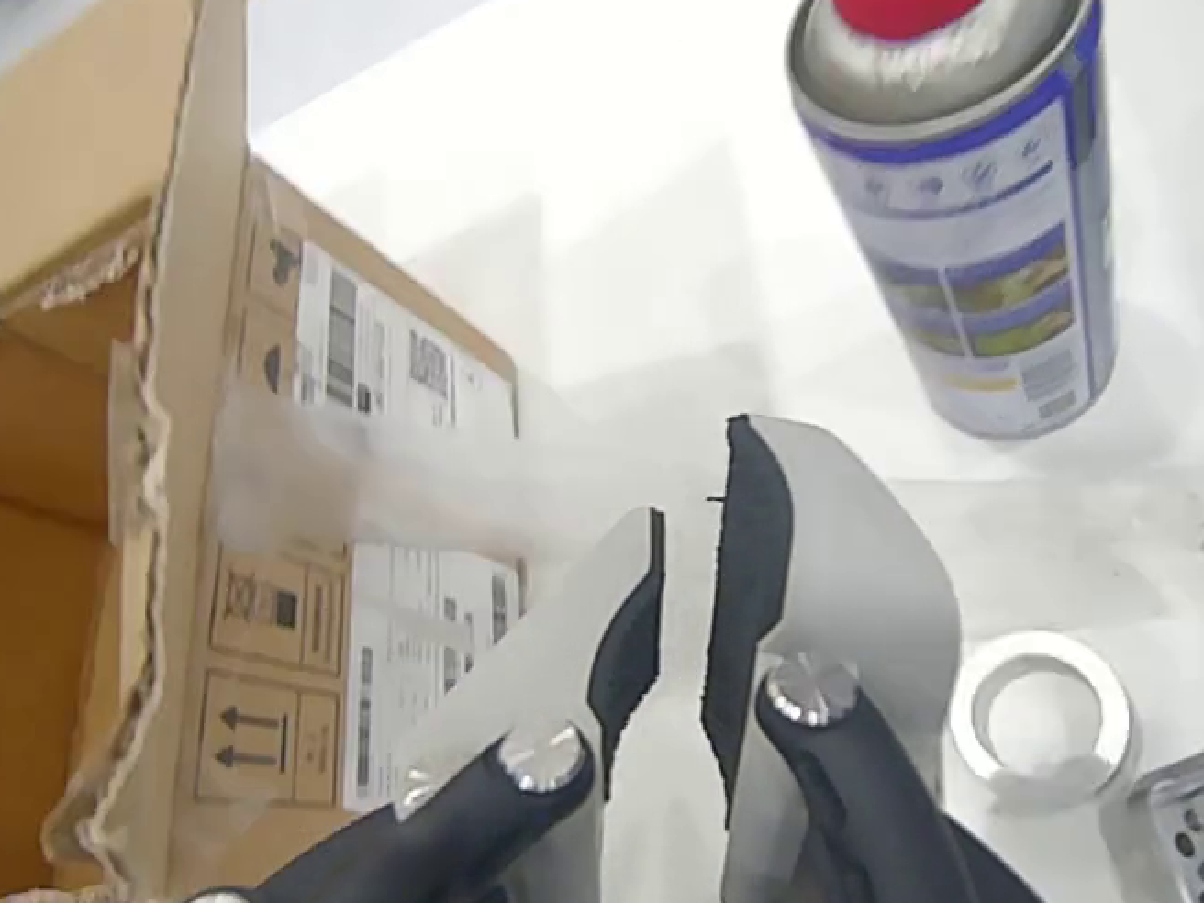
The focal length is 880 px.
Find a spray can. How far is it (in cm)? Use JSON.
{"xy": [946, 50], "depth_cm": 16.1}
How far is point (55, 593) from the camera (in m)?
0.482
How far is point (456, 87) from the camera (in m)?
0.527
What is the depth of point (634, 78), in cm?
45.1
